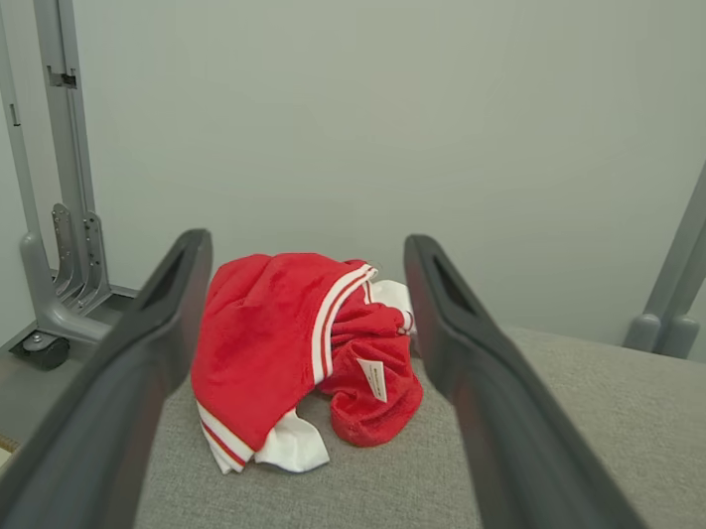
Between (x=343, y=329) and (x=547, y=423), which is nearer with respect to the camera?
(x=547, y=423)

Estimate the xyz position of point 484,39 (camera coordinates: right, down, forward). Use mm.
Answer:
(147, -255, 562)

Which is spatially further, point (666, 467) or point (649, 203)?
point (649, 203)

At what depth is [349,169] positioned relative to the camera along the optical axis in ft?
2.050

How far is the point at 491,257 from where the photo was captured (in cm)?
68.6

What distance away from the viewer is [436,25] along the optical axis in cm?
55.3

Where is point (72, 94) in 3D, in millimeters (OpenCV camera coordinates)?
(-361, -221, 581)

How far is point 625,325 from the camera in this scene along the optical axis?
2.419 ft

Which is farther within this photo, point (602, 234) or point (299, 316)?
point (602, 234)

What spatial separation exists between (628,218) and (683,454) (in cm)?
37.7

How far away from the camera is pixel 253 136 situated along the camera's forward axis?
603 millimetres

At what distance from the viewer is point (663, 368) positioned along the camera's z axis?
456 mm

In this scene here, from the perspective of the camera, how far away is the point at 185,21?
54.0 cm

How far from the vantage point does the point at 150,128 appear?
23.50 inches

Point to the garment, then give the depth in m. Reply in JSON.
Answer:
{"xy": [294, 346], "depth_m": 0.362}

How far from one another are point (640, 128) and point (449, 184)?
23.0 cm

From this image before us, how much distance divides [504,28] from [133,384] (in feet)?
1.957

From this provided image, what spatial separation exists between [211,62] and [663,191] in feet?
1.912
